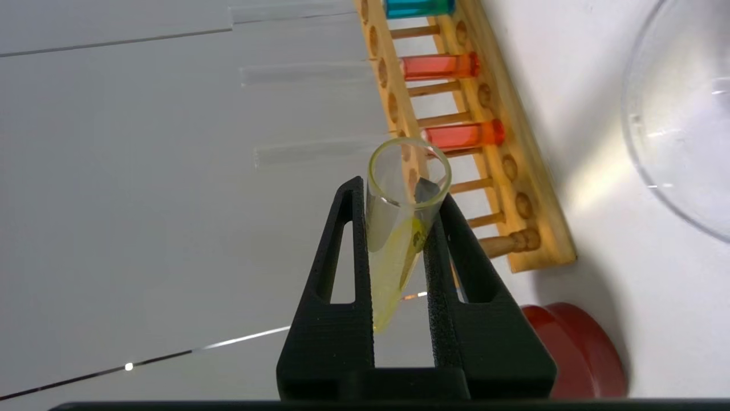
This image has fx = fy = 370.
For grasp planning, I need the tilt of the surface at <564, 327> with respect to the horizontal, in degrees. 85
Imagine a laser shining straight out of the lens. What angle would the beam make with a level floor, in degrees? 9
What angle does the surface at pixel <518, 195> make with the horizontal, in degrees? 6
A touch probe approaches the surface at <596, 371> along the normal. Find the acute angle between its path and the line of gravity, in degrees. 86
